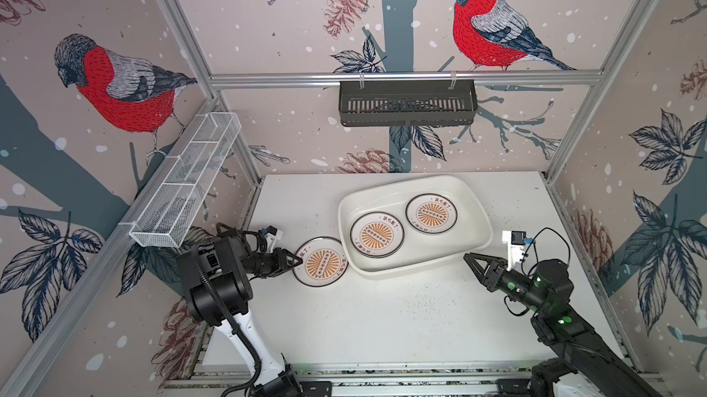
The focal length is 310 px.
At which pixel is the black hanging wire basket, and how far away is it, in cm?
(362, 102), 95.4 cm
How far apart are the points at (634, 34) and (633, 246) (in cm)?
57.1
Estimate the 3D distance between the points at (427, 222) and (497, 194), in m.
0.328
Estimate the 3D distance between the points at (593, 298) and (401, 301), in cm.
57.2
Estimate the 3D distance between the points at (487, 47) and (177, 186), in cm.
92.7
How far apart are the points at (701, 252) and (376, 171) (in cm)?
96.8
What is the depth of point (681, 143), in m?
0.683
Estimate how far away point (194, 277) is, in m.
0.536
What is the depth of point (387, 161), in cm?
123.8
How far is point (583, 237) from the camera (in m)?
1.075
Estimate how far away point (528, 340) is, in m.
0.830
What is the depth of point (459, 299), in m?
0.910
